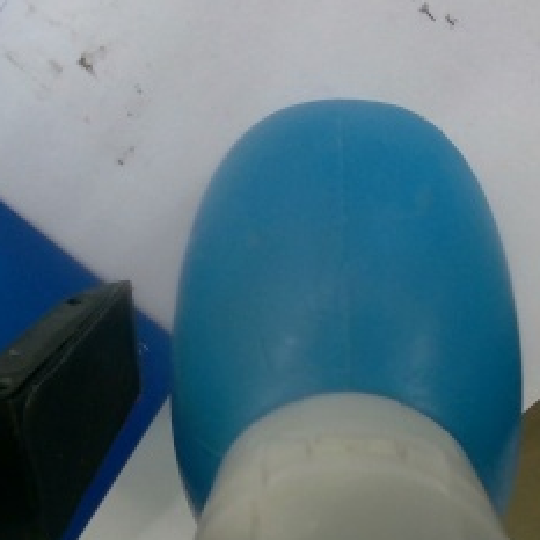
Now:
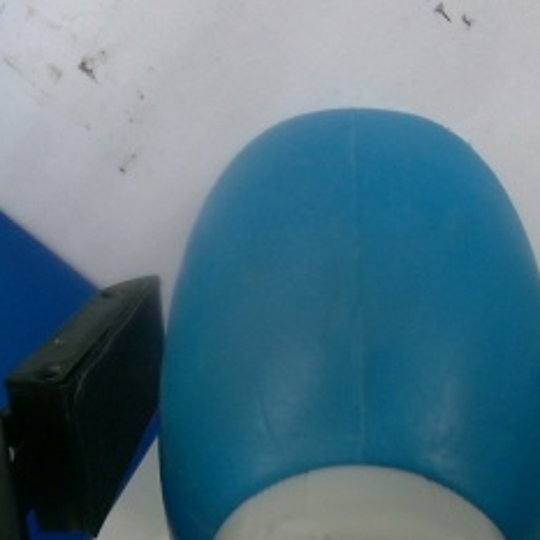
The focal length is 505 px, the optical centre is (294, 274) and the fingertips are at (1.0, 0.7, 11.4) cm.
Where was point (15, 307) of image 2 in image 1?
[19, 292]
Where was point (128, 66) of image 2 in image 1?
[126, 61]
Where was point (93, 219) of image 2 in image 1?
[93, 209]
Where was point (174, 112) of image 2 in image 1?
[171, 106]
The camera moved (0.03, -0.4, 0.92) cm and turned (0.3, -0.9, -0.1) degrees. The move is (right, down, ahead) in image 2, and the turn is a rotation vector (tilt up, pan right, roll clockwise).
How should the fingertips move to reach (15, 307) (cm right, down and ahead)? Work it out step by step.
Match in image 1: (19, 292)
Lens distortion: small, but the point shifts too little to triangulate reliably
Estimated depth: about 17.9 cm
Right of the camera = (x - centre x) * depth / focal length = (15 - 294) * 17.9 / 505 = -9.9 cm
Down from the camera = (y - centre y) * depth / focal length = (307 - 274) * 17.9 / 505 = 1.2 cm
Offset = (right, down, depth) - fingertips = (-9.9, 1.2, 17.9) - (1.0, 0.7, 11.4) = (-10.9, 0.5, 6.5) cm
If I closed now, would that point be between the fingertips? no
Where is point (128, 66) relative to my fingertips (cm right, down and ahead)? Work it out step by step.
Match in image 1: (126, 61)
Lens distortion: small
Without the rotation = (126, 61) rotated by (-0.3, 0.9, 0.1) degrees = (135, 65)
Disparity in x = 135 - 128 = 7 px, too small to triangulate
Estimated depth: about 19.8 cm
Right of the camera: about -6.6 cm
Down from the camera: about -8.3 cm
Offset = (right, down, depth) - fingertips = (-6.6, -8.3, 19.8) - (1.0, 0.7, 11.4) = (-7.6, -9.0, 8.4) cm
If I closed now, would that point be between the fingertips? no
